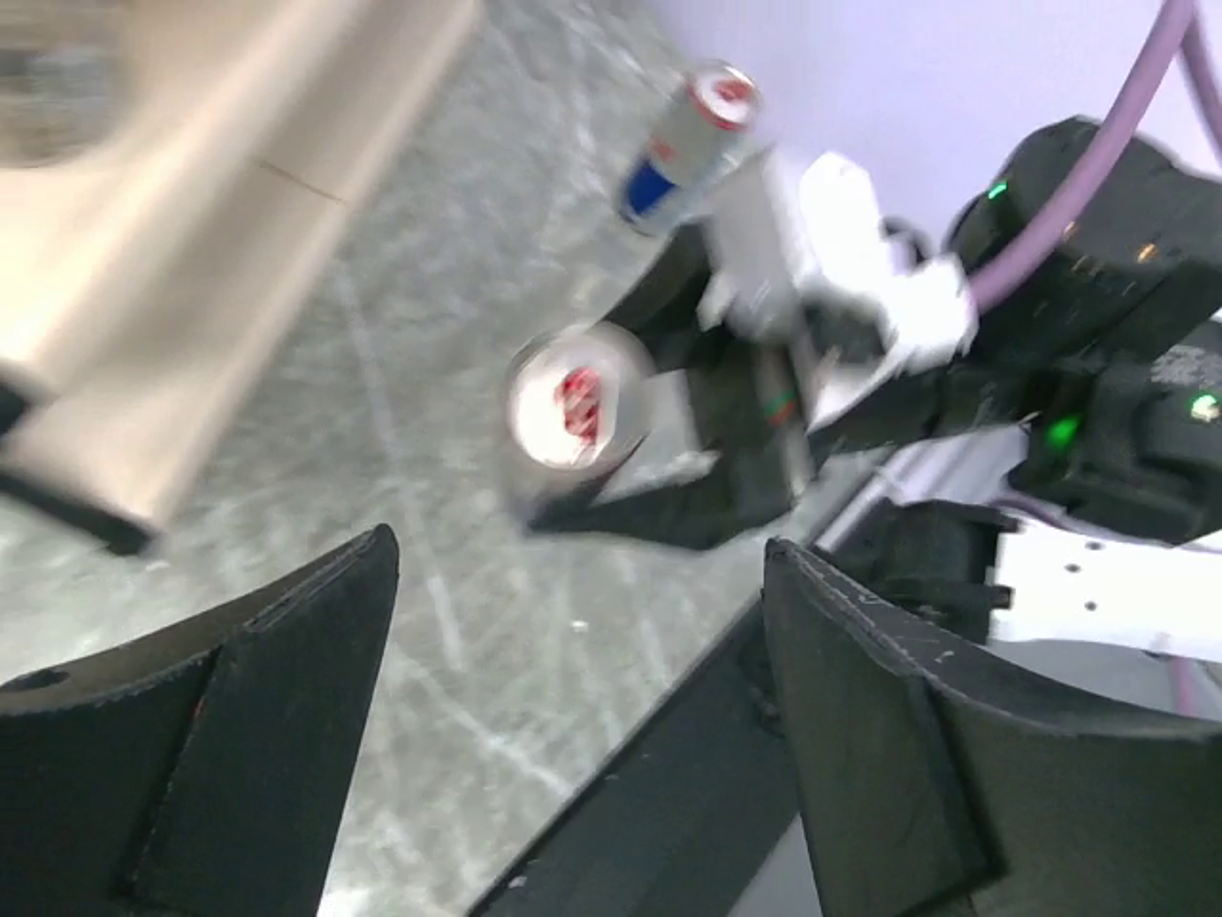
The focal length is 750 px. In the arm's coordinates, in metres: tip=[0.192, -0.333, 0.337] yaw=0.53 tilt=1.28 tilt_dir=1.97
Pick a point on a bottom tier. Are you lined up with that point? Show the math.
Bottom tier: at (107, 457)
Spot straight below the gripper: (368, 681)
Gap right in the image ≈ -0.147 m
Gap up in the image ≈ 0.101 m
Image right, in the arm's axes = (cos(yaw), sin(yaw)) = (cos(0.53), sin(0.53)) = (0.863, 0.506)
Image up, in the arm's axes = (-sin(yaw), cos(yaw)) = (-0.506, 0.863)
Move = gap right · image right + gap up · image up = -0.147 · (0.863, 0.506) + 0.101 · (-0.506, 0.863) = (-0.178, 0.013) m
New position = tip + move = (0.192, -0.333) + (-0.178, 0.013) = (0.014, -0.320) m
Distance to move = √((-0.178)² + 0.013²) = 0.178 m
Lined up (within 0.02 m)? 0.178 ≥ 0.02, so no
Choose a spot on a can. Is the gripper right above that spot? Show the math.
Can: at (711, 113)
Spot straight below the gripper: (368, 681)
Gap right in the image ≈ 0.155 m
Gap up in the image ≈ 0.355 m
Image right, in the arm's axes = (cos(yaw), sin(yaw)) = (cos(0.53), sin(0.53)) = (0.863, 0.506)
Image up, in the arm's axes = (-sin(yaw), cos(yaw)) = (-0.506, 0.863)
Move = gap right · image right + gap up · image up = 0.155 · (0.863, 0.506) + 0.355 · (-0.506, 0.863) = (-0.046, 0.385) m
New position = tip + move = (0.192, -0.333) + (-0.046, 0.385) = (0.146, 0.052) m
Distance to move = √((-0.046)² + 0.385²) = 0.388 m
Lined up (within 0.02 m)? 0.388 ≥ 0.02, so no
